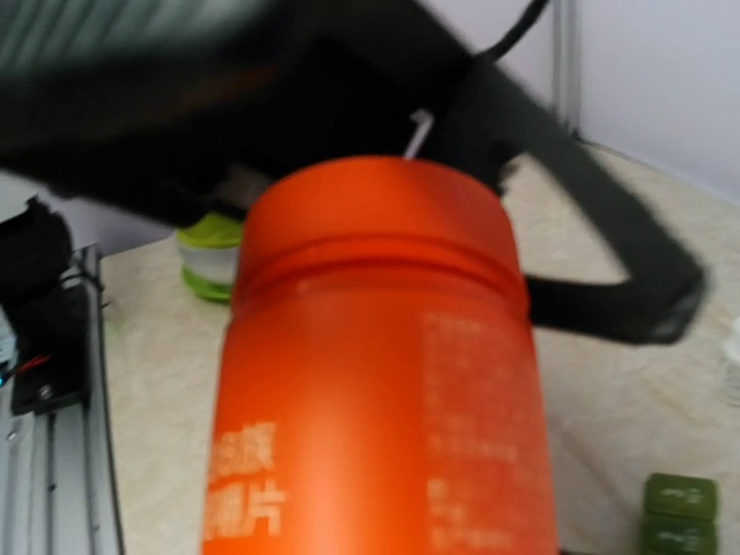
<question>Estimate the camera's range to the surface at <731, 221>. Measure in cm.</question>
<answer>~60.1 cm</answer>
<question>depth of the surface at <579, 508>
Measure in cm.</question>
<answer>~32.6 cm</answer>
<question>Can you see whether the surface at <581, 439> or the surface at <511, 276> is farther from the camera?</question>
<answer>the surface at <581, 439></answer>
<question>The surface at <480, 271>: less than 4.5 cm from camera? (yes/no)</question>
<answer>no</answer>
